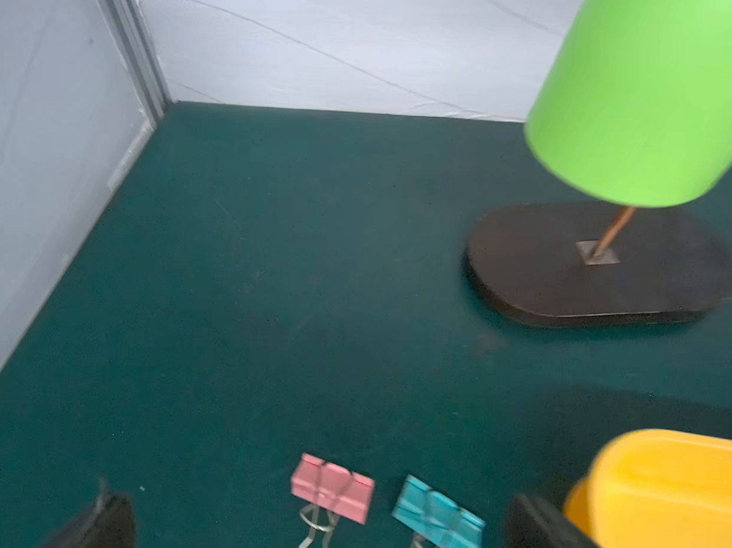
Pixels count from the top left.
Q: Give an estimate of the overall length of the pink clip at x=323, y=483.
A: Probably 0.053 metres.
Q: Estimate the distance from the camera to the pink clip at x=323, y=483.
A: Approximately 0.268 metres.
